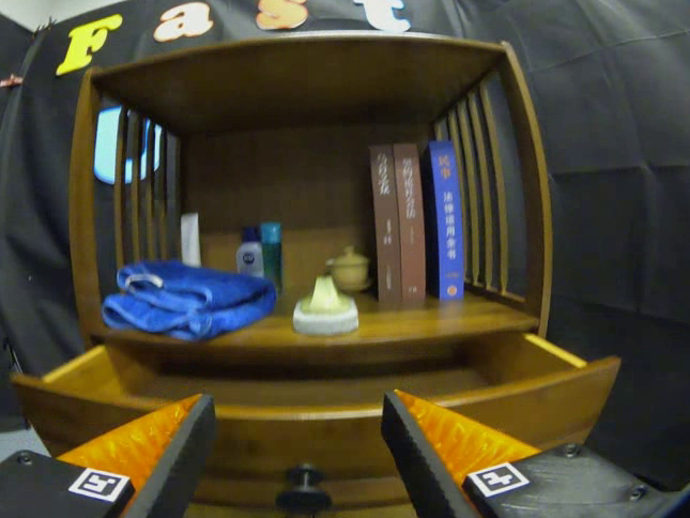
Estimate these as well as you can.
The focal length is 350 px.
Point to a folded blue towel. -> (189, 299)
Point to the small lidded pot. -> (349, 268)
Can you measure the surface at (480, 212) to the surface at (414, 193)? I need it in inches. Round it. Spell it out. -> five inches
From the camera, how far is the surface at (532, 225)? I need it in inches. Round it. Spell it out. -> fifteen inches
